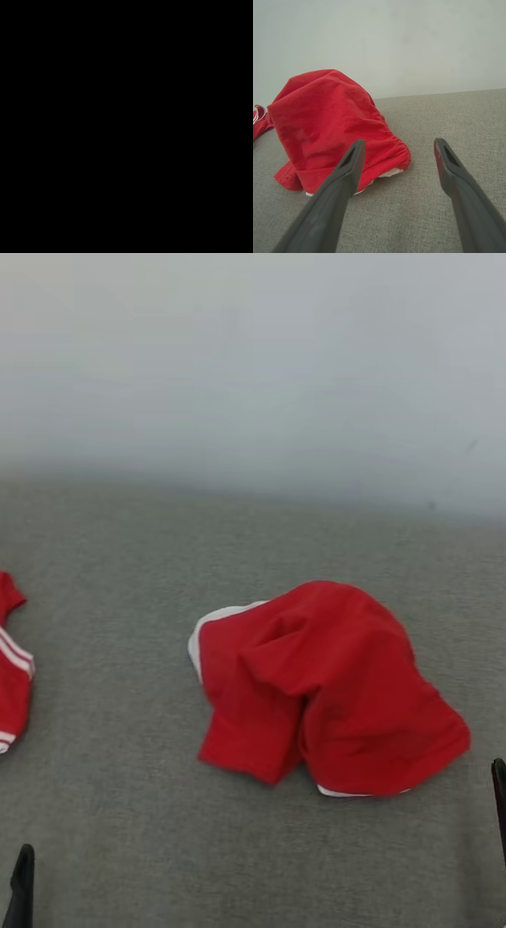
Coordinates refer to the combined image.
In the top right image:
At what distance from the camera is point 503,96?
295 mm

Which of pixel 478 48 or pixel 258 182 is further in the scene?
pixel 478 48

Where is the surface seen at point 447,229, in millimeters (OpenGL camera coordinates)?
(60, -92, -145)

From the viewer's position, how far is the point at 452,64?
1.552ft

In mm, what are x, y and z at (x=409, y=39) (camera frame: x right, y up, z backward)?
(87, 250, -486)

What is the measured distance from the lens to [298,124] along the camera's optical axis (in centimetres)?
20.1

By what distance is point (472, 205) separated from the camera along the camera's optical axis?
61 mm

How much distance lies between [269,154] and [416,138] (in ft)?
0.895

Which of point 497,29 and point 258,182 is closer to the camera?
point 258,182

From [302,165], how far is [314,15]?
1.783 feet

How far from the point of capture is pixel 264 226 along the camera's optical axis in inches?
8.72

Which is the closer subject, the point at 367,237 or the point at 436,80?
the point at 367,237

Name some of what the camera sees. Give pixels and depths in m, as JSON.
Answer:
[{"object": "red garment", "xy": [321, 119], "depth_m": 0.197}]

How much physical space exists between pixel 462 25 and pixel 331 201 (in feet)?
1.648

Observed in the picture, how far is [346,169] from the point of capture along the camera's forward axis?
8.7 cm

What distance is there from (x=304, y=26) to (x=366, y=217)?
0.641 metres

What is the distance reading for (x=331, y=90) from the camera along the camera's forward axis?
0.194 metres

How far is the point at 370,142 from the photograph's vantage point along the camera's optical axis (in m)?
0.185
